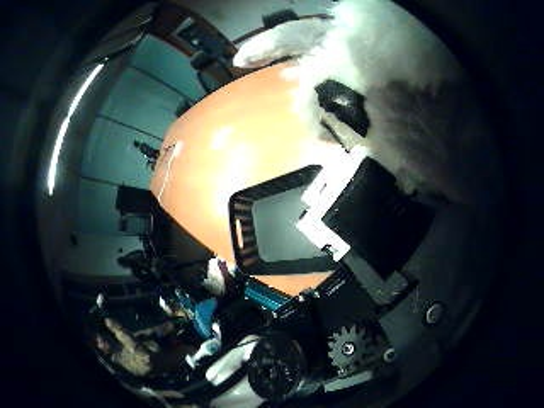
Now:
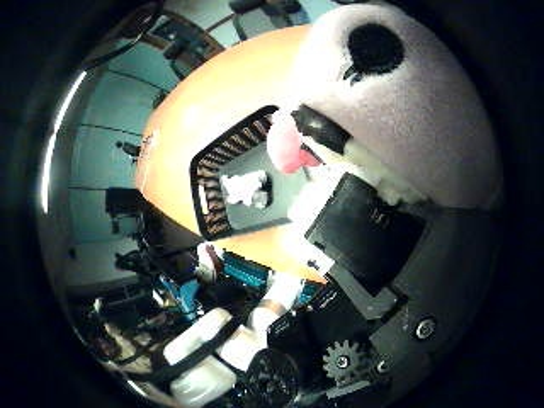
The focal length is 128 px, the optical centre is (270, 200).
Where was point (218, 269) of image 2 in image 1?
[228, 284]
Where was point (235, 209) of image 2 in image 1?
[266, 243]
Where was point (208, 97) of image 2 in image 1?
[240, 122]
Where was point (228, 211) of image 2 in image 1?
[259, 243]
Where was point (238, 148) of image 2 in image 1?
[276, 189]
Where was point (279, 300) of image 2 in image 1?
hidden
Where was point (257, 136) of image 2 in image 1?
[296, 182]
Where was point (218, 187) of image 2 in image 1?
[251, 220]
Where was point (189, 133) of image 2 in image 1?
[219, 156]
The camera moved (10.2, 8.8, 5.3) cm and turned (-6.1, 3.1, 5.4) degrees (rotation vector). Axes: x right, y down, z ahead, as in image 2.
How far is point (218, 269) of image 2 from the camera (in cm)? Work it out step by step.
Match in image 1: (228, 284)
Lens distortion: too large to triangulate
Estimated depth ~ 112.6 cm
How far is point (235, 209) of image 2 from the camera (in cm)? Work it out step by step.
Match in image 1: (266, 243)
Lens distortion: small
With the camera's turn undone = (266, 243) rotated by (6.1, -3.1, -5.4) degrees = (263, 229)
Parallax in x = 263 - 235 = 28 px
Pixels from centre = 263 - 270 = -7 px
Depth = (focal length * move right - pixels from centre * move ahead) / parallax = (128 * 10.2 - (-7) * 5.3) / 28 = (1305.6 - (-37.1)) / 28 = 1342.7 / 28 = 48.0 cm
